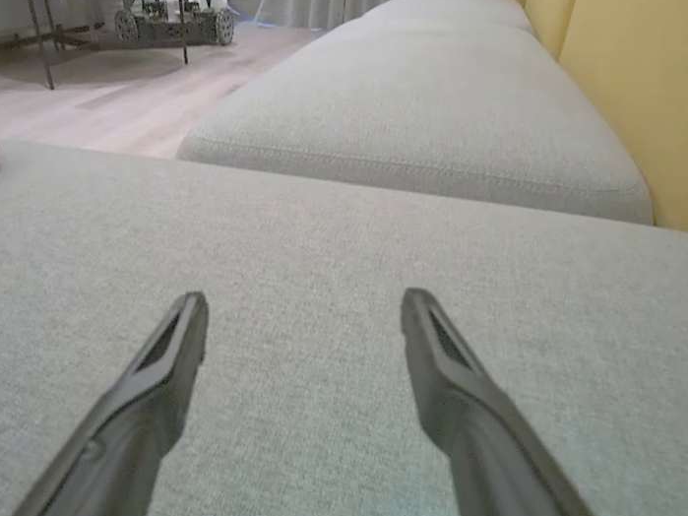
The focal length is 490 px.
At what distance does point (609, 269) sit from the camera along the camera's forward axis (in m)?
0.283

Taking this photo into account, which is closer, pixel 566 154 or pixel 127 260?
pixel 127 260

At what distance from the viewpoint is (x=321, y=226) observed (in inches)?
11.78

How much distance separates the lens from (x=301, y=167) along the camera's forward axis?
547mm

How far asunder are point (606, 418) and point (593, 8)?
115.4cm

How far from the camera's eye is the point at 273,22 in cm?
357.8

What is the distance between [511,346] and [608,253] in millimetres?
129

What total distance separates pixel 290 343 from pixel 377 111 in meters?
0.445

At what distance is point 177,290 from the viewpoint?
231 mm

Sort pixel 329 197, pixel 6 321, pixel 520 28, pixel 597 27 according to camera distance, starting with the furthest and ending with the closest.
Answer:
pixel 520 28 → pixel 597 27 → pixel 329 197 → pixel 6 321

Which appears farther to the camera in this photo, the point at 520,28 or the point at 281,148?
the point at 520,28

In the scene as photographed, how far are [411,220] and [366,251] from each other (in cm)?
5.8

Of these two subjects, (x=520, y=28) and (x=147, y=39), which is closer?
(x=520, y=28)

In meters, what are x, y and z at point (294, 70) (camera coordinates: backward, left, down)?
(-0.753, 0.077, -0.290)

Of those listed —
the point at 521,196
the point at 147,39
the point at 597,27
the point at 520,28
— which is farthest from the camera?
the point at 147,39

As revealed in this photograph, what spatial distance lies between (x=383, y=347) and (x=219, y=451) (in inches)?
3.15

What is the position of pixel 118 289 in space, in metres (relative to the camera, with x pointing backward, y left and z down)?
(-0.230, 0.111, 0.015)

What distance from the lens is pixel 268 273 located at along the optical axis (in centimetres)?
25.0

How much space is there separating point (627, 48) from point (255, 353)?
82.8 cm

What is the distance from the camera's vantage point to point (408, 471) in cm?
16.1

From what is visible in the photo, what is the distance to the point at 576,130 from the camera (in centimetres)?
60.2

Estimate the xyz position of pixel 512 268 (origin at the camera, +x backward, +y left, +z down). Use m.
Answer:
(-0.272, -0.090, 0.006)

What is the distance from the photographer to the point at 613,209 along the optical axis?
1.712 feet
